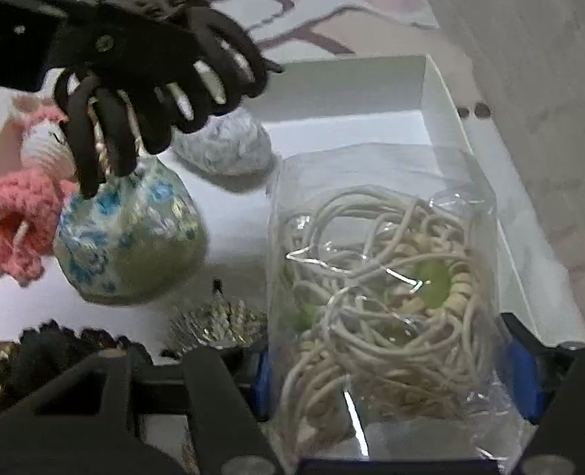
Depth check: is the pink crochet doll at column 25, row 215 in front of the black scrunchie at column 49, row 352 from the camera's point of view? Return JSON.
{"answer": false}
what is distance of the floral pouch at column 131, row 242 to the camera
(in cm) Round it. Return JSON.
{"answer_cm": 27}
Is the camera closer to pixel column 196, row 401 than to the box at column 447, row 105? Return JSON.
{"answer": true}
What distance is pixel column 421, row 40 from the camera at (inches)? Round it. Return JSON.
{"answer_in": 15}
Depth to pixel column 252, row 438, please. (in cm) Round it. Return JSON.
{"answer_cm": 7}
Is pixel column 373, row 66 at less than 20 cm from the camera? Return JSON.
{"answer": false}
